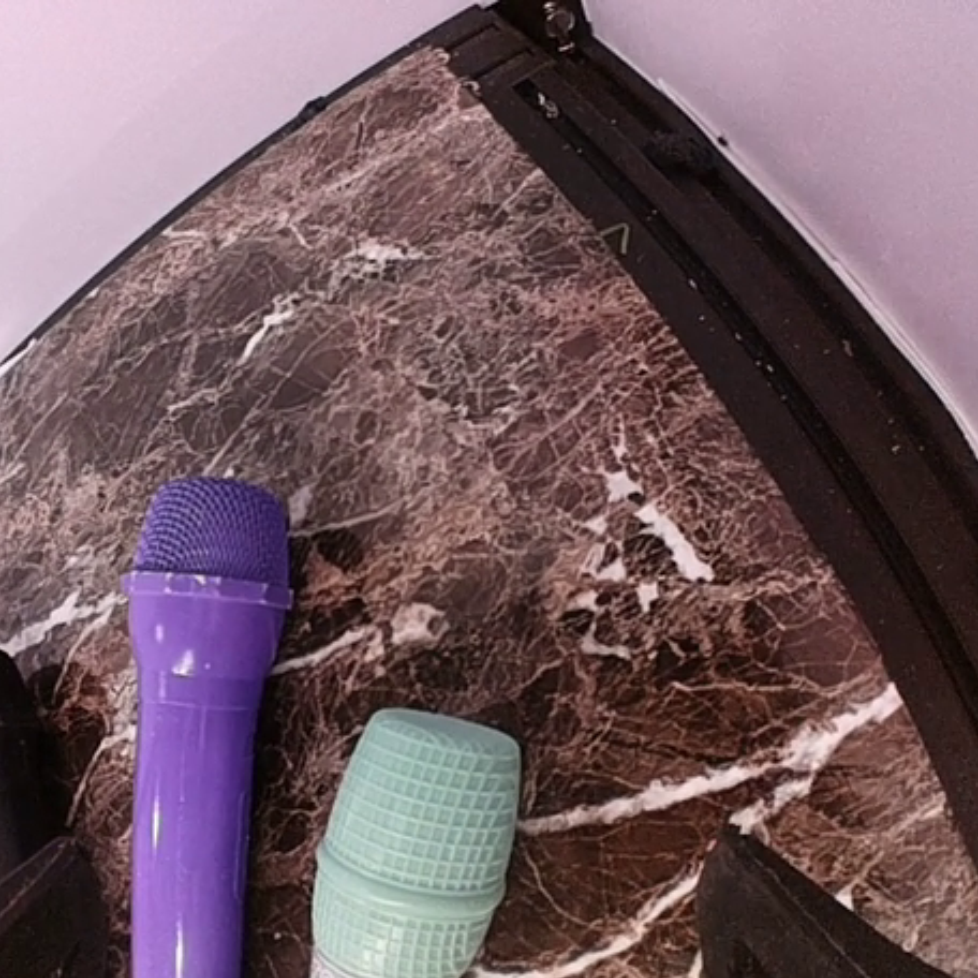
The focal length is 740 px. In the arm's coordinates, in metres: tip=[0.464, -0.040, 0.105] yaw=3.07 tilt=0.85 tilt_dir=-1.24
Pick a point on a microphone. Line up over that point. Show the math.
Microphone: pixel (412, 856)
Spot straight below the gripper: (551, 823)
Error right in the picture ≈ -0.020 m
Error up in the picture ≈ -0.002 m
Picture right, in the arm's axes = (cos(yaw), sin(yaw)) = (cos(3.07), sin(3.07)) = (-0.997, 0.072)
Picture up, in the arm's axes = (-sin(yaw), cos(yaw)) = (-0.072, -0.997)
Move = error right · picture right + error up · picture up = -0.020 · (-0.997, 0.072) + (-0.002) · (-0.072, -0.997) = (0.020, 0.001) m
New position = tip + move = (0.464, -0.040) + (0.020, 0.001) = (0.484, -0.039) m
Distance to move = √(0.020² + 0.001²) = 0.02002 m
Lined up already (within 0.02 m)? 0.02002 ≥ 0.02, so no
